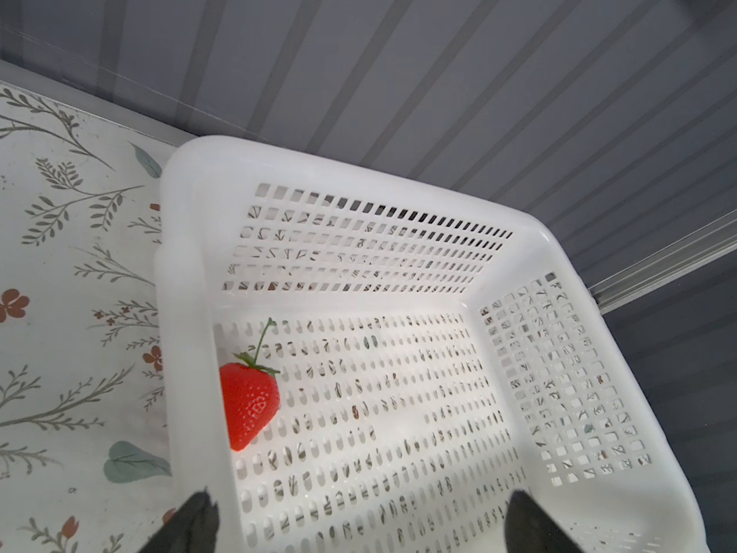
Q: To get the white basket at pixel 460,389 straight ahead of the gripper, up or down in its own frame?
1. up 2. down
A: 2
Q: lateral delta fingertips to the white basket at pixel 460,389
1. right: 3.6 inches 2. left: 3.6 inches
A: 1
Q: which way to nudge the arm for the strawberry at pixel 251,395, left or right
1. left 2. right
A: 1
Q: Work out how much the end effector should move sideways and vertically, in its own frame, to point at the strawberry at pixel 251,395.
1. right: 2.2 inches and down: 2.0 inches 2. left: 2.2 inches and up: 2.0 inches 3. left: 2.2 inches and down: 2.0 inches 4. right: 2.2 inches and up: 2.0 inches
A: 3
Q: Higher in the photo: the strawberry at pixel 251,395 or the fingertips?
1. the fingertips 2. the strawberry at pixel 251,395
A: 2
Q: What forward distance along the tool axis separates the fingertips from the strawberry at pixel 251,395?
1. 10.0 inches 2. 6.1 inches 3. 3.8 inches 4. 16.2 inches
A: 3
